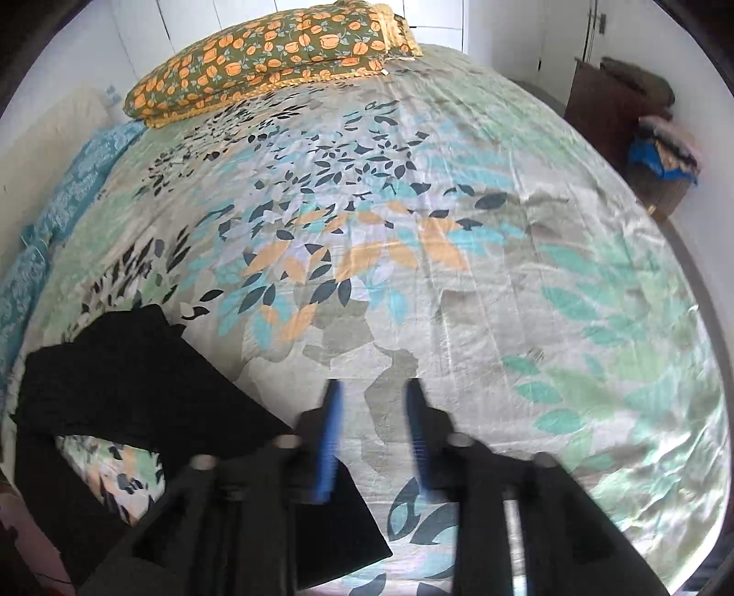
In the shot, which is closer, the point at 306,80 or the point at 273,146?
the point at 273,146

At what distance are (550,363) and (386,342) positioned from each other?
142 millimetres

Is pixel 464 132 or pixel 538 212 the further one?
pixel 464 132

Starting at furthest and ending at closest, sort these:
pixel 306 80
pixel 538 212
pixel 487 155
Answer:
1. pixel 306 80
2. pixel 487 155
3. pixel 538 212

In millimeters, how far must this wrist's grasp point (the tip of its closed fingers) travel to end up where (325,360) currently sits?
108

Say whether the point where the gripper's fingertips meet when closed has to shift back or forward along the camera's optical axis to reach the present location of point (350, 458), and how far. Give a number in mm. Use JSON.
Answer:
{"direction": "forward", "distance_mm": 60}

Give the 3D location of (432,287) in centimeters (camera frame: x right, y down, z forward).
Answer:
(5.5, -2.4, 24.9)

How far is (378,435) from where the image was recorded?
0.196 metres

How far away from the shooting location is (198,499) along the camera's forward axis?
51mm

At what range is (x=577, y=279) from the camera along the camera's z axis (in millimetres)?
231

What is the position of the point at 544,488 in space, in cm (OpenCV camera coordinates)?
(4.8, 4.8, 5.6)

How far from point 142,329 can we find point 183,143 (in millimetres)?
706

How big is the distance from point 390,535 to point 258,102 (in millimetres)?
928

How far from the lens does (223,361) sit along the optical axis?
0.240 metres

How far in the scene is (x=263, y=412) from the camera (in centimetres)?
19.7

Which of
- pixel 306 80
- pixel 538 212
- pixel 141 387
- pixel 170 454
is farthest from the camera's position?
pixel 306 80

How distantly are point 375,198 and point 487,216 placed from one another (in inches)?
5.11

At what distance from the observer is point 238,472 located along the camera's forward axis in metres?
0.066

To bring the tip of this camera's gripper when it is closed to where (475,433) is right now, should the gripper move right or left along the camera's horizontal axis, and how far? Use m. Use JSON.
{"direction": "right", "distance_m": 0.077}

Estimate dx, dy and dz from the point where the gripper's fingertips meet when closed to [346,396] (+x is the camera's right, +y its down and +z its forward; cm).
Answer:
(-2.0, 2.8, 8.5)

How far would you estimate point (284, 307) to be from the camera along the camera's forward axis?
25.8 cm

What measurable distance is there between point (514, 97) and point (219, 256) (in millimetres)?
694

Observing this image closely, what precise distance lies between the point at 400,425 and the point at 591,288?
0.233 metres

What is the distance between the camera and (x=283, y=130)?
1.448 feet

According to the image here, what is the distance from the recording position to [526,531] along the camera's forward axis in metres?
0.052

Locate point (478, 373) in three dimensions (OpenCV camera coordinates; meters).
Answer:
(0.085, 0.047, 0.209)
